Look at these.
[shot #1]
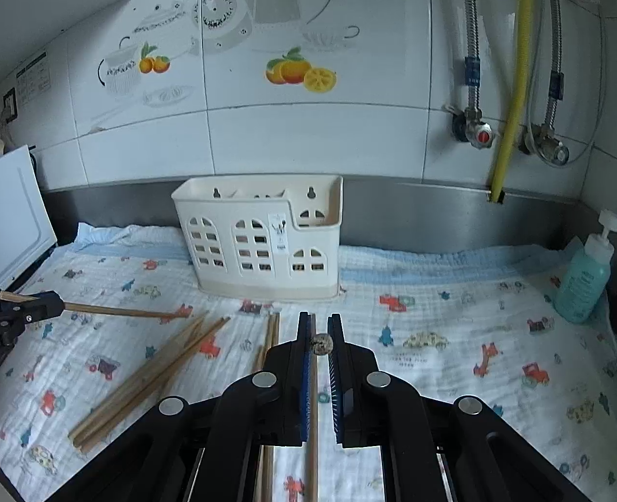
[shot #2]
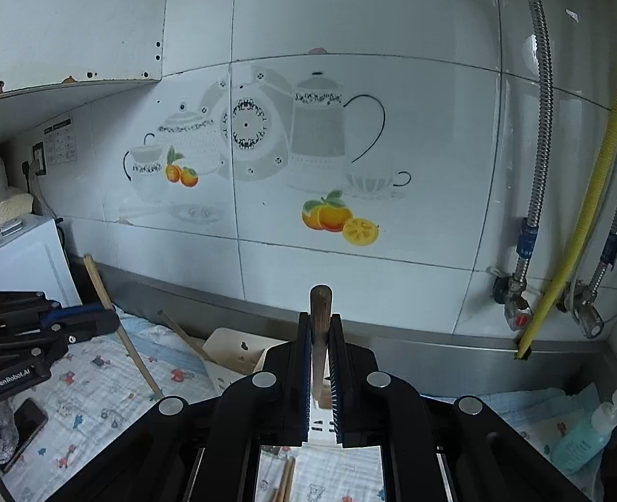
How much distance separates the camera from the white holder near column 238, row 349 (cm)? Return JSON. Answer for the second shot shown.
{"value_cm": 37.5}
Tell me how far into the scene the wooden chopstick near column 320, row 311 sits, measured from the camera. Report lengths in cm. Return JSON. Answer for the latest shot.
{"value_cm": 10.8}
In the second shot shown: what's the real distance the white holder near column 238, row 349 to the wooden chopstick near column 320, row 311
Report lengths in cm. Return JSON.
{"value_cm": 30.4}
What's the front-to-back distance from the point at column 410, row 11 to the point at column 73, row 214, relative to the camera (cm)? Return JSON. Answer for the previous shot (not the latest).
{"value_cm": 24.5}
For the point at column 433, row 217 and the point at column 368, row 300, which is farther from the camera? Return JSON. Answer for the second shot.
{"value": "point at column 368, row 300"}
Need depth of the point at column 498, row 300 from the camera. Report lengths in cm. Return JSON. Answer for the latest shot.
{"value_cm": 34.6}
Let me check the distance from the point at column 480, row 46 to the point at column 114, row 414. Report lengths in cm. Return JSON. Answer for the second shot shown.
{"value_cm": 71.6}
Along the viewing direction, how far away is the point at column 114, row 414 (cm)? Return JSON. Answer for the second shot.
{"value_cm": 35.7}
